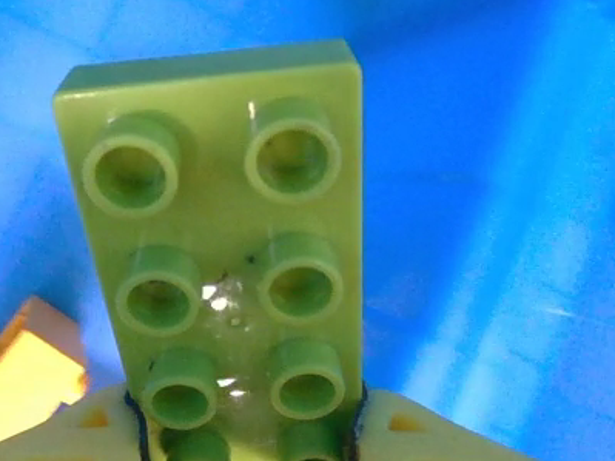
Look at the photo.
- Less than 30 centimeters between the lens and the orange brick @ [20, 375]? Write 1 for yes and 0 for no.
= 1
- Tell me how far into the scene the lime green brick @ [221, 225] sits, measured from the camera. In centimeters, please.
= 7.2
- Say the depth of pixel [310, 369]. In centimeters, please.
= 7.9
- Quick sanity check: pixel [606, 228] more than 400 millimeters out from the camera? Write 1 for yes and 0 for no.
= 0
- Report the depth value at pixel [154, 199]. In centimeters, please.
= 6.4
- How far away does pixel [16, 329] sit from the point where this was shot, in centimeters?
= 17.2
